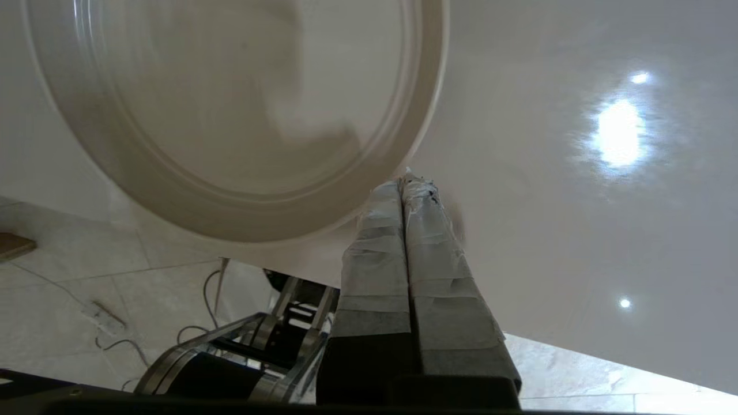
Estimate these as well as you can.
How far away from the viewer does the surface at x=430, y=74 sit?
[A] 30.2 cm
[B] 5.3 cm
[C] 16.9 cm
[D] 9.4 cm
[C]
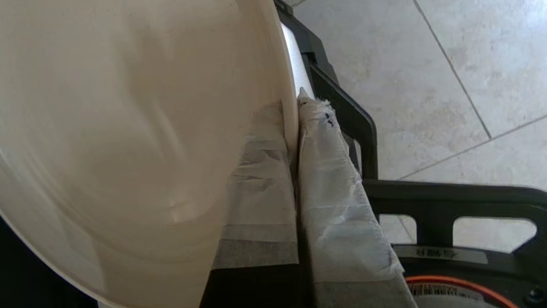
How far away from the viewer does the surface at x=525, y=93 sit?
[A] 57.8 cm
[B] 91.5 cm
[A]
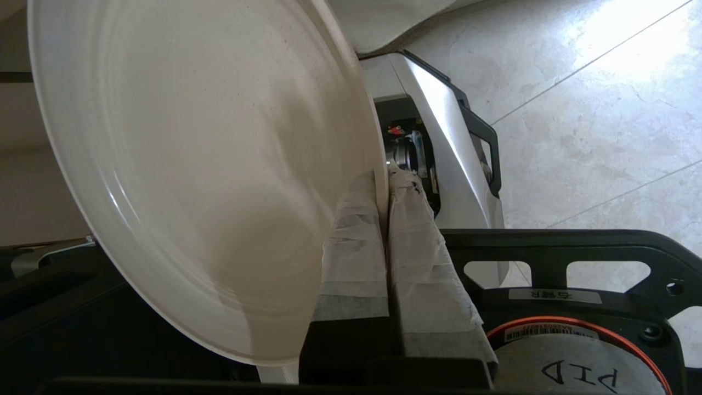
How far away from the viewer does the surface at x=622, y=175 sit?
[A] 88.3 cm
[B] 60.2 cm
[A]
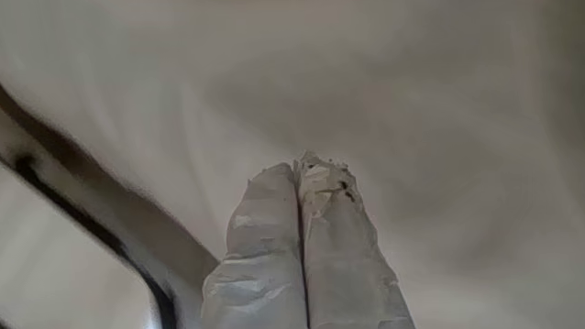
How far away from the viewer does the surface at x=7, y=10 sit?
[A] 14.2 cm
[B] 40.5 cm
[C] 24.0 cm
[C]
